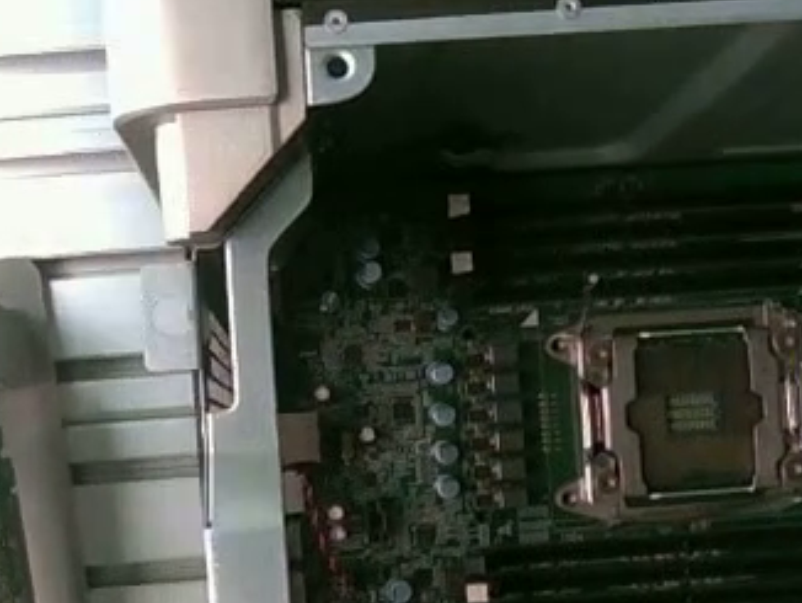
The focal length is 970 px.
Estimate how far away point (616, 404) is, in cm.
34.9
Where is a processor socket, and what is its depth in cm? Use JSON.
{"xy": [692, 402], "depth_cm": 35.2}
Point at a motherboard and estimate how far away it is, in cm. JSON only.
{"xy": [680, 466], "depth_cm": 35.2}
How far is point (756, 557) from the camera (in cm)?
35.2
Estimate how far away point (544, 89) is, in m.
0.273
